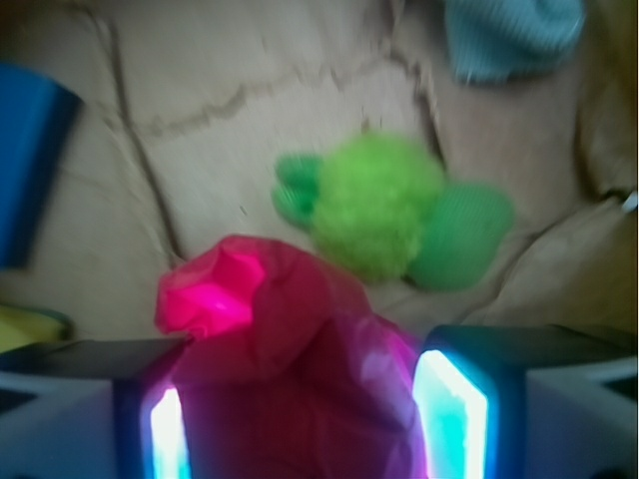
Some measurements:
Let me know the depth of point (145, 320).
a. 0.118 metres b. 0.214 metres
a
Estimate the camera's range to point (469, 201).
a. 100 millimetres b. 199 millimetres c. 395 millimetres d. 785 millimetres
a
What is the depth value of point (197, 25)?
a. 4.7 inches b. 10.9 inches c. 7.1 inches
a
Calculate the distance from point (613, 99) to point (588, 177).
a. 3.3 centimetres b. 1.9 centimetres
a
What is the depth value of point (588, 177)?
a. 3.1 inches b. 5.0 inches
b
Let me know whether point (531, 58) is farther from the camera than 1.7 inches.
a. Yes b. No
a
